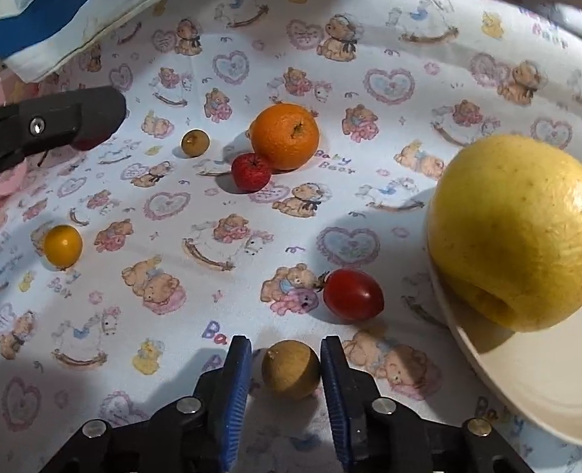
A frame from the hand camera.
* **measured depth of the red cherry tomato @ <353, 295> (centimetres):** 13.5
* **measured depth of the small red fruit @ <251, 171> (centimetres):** 20.7
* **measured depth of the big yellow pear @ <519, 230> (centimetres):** 8.0
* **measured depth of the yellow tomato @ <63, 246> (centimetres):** 16.7
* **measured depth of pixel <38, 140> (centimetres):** 7.1
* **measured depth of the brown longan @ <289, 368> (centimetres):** 10.7
